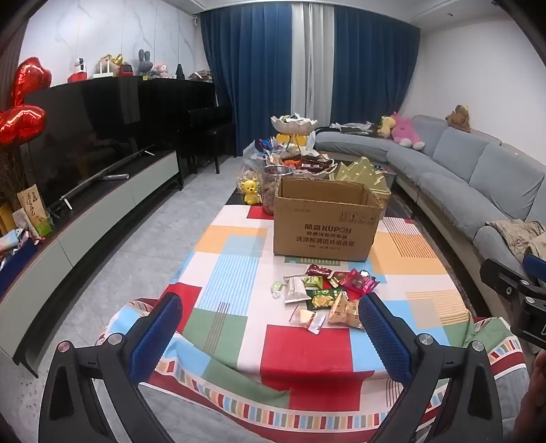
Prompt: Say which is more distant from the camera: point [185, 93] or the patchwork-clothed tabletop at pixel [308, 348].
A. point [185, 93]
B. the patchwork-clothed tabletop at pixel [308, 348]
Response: A

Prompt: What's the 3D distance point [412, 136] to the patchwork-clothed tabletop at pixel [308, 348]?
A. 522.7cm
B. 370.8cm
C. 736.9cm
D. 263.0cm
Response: D

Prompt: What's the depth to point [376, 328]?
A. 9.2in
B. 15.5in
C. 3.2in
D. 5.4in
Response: C

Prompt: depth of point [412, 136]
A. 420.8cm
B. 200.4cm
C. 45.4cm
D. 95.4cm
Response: B

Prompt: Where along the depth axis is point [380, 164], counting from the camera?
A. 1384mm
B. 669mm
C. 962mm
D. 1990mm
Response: D

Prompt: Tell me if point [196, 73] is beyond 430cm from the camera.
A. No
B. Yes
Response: A

